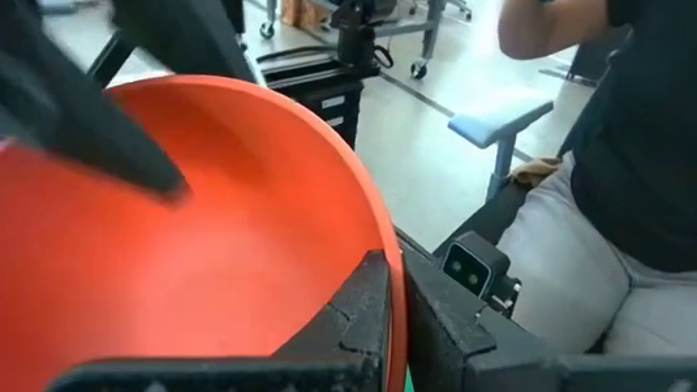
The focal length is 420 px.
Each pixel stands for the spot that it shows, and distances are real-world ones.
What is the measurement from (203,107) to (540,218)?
733 mm

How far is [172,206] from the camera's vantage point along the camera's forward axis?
161 mm

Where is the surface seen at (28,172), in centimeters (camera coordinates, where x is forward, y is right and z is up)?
(14.0, -10.6, 0.8)

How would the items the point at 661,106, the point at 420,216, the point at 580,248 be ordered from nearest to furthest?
the point at 661,106, the point at 580,248, the point at 420,216

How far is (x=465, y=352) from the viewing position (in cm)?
5.9

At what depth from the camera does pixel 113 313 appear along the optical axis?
0.512ft

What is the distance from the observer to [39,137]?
10.4 cm

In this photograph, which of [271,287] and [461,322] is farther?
[271,287]

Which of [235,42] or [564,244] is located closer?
[235,42]

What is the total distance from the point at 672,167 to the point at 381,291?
2.239ft

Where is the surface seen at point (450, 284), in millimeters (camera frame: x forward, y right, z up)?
(84, 20, -18)

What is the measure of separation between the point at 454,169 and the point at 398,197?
1.369ft

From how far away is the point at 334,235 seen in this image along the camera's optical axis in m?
0.140

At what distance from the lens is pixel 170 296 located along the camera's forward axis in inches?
6.33

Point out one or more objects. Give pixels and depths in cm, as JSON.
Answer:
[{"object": "seated person", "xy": [665, 179], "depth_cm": 59.8}]

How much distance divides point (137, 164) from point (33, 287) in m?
0.074

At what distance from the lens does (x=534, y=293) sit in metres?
0.666

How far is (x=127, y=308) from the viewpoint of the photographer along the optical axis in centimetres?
15.8
